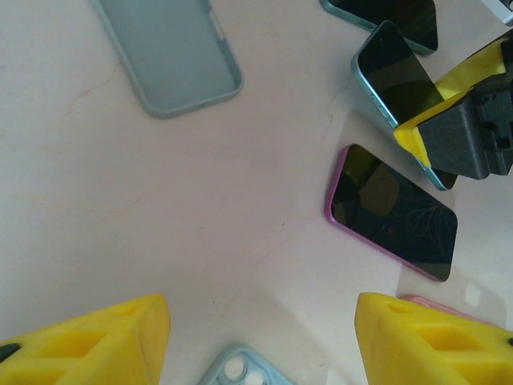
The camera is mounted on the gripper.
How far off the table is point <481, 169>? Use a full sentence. Measured up from the table, point <481, 169> is at 8.1 cm.
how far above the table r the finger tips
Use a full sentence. The tool tip's height over the table is 11.2 cm.
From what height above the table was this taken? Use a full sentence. The lens's height over the table is 20.1 cm.
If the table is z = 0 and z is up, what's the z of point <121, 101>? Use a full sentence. Measured up from the table, point <121, 101> is at 0.0 cm.
